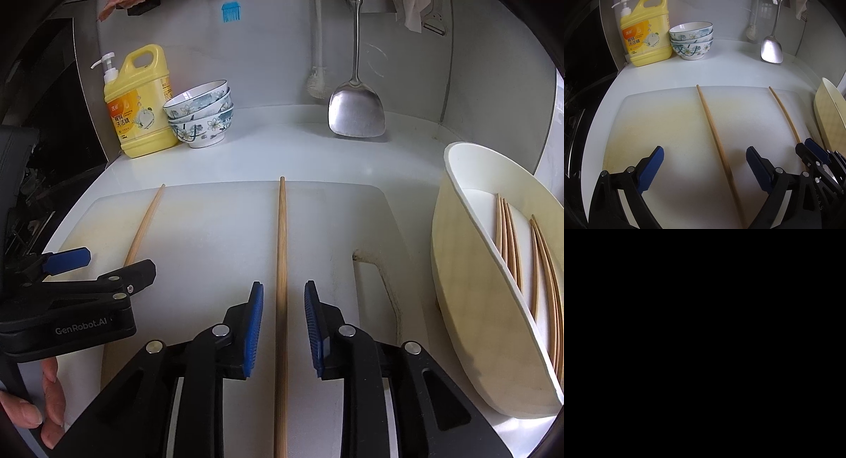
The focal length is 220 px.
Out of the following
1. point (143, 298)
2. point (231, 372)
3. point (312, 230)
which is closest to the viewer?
point (231, 372)

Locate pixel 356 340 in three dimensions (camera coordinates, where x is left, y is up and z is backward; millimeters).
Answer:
(-26, -36, -69)

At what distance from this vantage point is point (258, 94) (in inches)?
13.33

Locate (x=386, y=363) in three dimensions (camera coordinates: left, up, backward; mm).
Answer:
(-37, -45, -63)

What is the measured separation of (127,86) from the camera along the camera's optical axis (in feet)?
0.749

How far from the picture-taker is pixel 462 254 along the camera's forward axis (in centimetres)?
8.7

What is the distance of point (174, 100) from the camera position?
29.1 centimetres

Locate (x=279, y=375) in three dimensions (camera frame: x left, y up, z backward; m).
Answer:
(0.002, -0.071, -0.098)

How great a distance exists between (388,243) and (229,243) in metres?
0.123

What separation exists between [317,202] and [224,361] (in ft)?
0.501

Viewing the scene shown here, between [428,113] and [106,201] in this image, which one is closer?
[106,201]

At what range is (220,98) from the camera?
0.269 m

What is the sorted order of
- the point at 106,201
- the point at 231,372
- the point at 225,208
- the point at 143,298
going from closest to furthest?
the point at 231,372 → the point at 143,298 → the point at 225,208 → the point at 106,201

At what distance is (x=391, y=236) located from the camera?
0.529ft

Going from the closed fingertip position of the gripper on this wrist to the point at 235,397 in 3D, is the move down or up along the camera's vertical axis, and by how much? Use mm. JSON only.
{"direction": "down", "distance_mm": 45}

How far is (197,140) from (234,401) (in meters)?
0.345

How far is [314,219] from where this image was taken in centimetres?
17.4

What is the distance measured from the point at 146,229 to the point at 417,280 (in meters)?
0.235

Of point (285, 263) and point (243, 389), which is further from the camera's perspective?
point (285, 263)

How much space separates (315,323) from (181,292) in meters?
0.095

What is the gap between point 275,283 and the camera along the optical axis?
136mm

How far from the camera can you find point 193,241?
16.3 centimetres

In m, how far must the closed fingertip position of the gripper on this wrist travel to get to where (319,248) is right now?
0.047

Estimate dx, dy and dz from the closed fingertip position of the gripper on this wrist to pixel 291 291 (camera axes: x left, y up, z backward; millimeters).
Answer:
(-4, 5, -3)

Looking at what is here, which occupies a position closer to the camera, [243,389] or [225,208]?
[243,389]

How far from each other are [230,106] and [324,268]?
30.5 centimetres

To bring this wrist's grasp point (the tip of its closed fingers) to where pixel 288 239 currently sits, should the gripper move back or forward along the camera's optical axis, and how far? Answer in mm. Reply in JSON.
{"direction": "forward", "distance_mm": 32}
